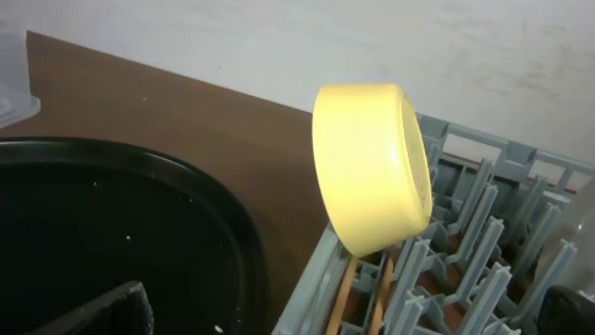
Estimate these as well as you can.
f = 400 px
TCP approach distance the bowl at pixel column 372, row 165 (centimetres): 10.9
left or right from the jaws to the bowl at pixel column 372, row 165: right
